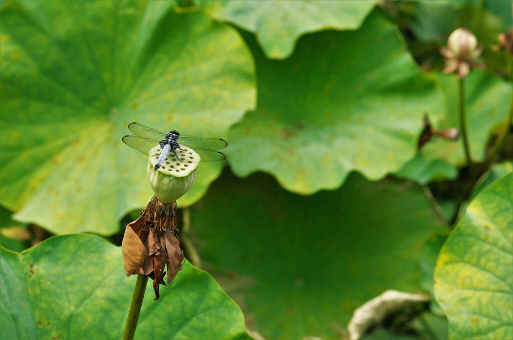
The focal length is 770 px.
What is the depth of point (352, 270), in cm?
101.9
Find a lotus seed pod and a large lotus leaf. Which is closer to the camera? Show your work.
Lotus seed pod: at (172, 173), depth: about 50.3 cm
Large lotus leaf: at (335, 109), depth: about 106.1 cm
Depths: 50.3 < 106.1
Answer: lotus seed pod
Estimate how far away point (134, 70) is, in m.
0.939
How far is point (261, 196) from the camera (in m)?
1.049
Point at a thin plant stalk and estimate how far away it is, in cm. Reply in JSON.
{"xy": [463, 122], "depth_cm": 99.9}
